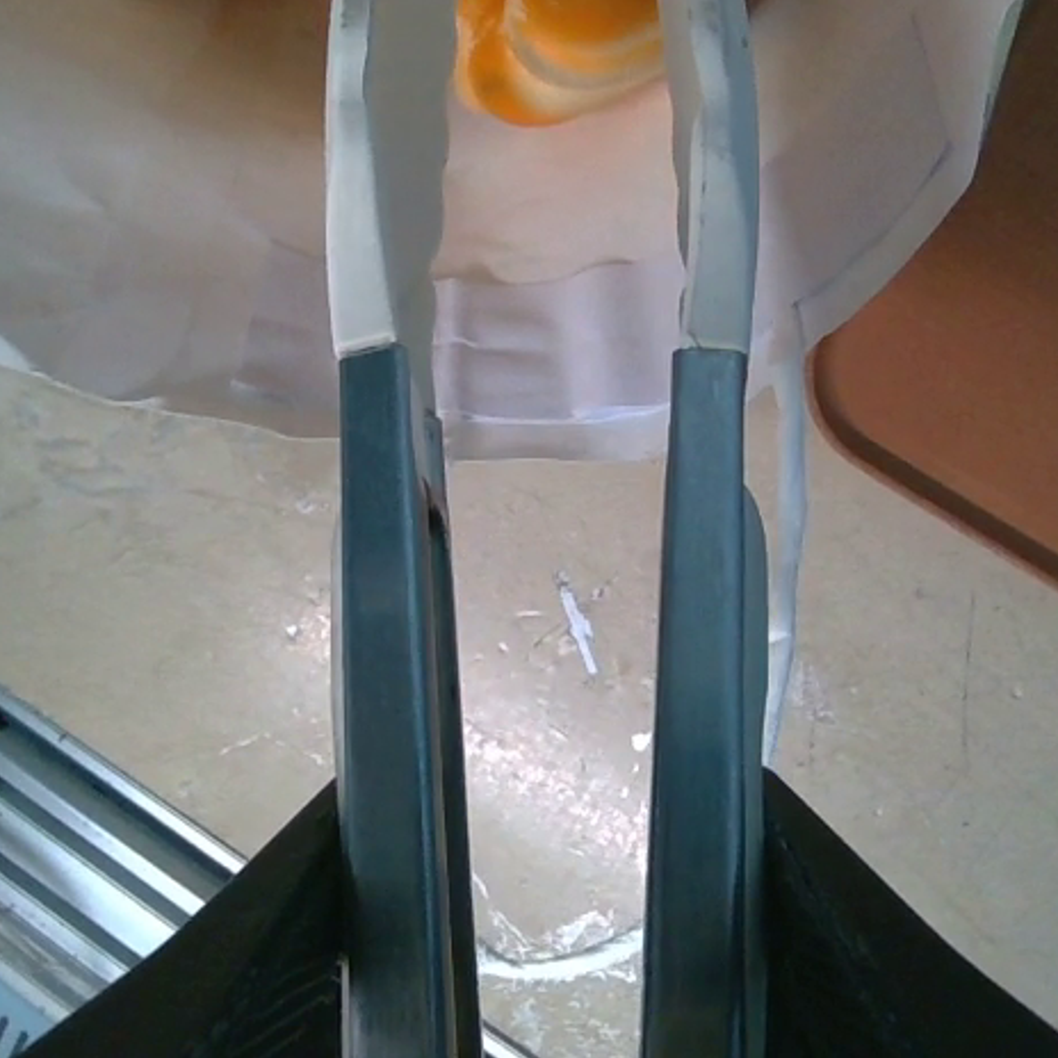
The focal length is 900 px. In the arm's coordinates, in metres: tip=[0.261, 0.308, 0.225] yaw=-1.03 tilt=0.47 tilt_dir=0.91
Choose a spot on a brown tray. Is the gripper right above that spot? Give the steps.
Brown tray: pixel (1054, 377)
Where the gripper would land: (672, 571)
Offset right in the picture ≈ 0.119 m
Offset up in the picture ≈ 0.063 m
Picture right, in the arm's axes = (cos(yaw), sin(yaw)) = (cos(-1.03), sin(-1.03)) = (0.515, -0.857)
Picture up, in the arm's axes = (-sin(yaw), cos(yaw)) = (0.857, 0.515)
Move = offset right · picture right + offset up · picture up = 0.119 · (0.515, -0.857) + 0.063 · (0.857, 0.515) = (0.115, -0.070) m
New position = tip + move = (0.261, 0.308) + (0.115, -0.070) = (0.376, 0.238) m
Length of the move = √(0.115² + (-0.070)²) = 0.135 m
Lined up (within 0.02 m)? 0.135 ≥ 0.02, so no
